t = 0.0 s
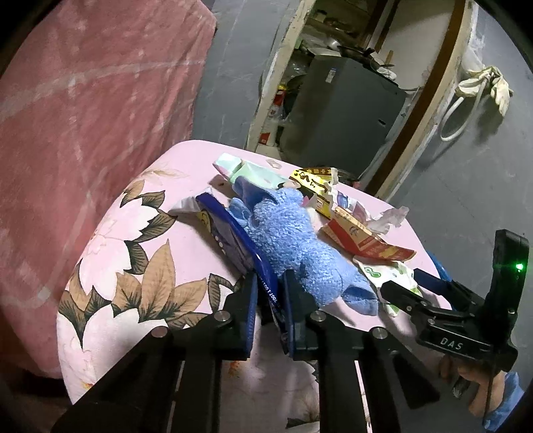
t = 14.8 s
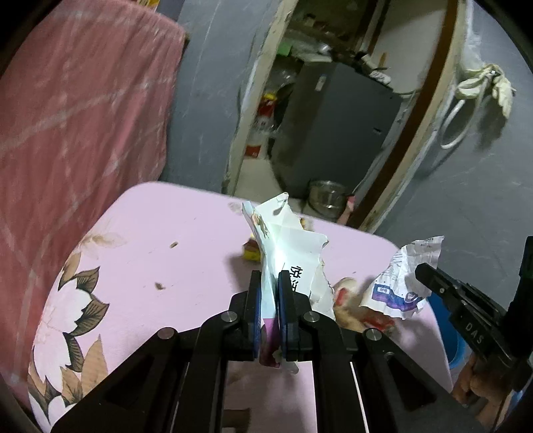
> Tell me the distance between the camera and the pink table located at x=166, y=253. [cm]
17.4 centimeters, roughly.
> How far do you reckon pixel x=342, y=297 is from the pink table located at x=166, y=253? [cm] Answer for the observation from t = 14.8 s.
~17.6 centimeters
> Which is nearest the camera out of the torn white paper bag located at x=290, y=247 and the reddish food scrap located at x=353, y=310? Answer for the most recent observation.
The torn white paper bag is the nearer one.
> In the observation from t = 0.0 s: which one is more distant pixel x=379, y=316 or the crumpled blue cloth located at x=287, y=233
I think pixel x=379, y=316.
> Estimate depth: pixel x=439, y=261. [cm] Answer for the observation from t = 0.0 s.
The camera is 65.2 centimeters from pixel x=439, y=261.
